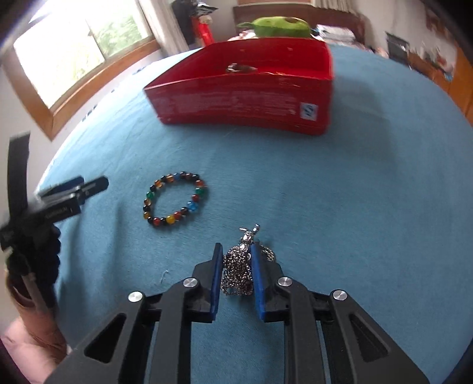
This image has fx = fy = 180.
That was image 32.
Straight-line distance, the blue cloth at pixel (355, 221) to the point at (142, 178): 0.23 m.
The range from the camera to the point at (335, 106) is 0.20 m.
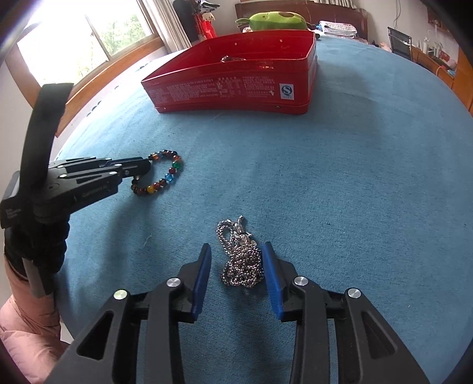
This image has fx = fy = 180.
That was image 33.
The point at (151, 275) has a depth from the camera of 0.13 m.
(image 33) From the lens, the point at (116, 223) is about 0.17 m away.
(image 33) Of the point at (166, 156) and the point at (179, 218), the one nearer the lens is the point at (179, 218).
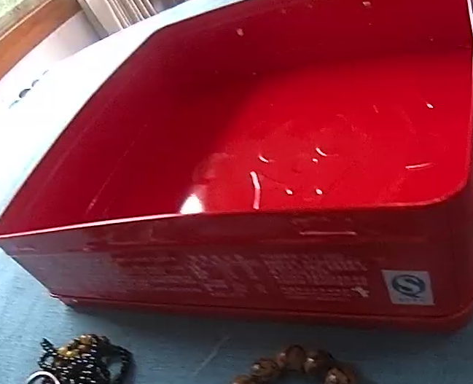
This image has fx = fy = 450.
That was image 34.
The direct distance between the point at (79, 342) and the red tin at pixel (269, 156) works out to 0.15 m.
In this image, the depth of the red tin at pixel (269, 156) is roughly 0.27 m.
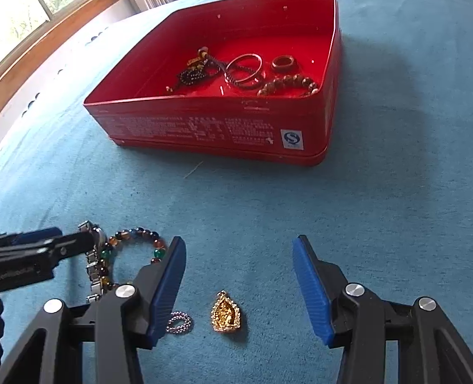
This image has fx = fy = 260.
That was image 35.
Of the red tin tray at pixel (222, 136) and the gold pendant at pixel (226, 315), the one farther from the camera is the red tin tray.
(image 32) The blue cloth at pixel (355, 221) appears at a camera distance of 0.13 m.
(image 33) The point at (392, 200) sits 0.11 m from the camera.
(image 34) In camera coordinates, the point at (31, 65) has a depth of 1.69 m.
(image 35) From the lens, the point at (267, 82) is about 0.26 m away.
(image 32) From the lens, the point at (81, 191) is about 0.14 m away.
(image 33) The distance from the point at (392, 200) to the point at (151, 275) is 0.22 m.
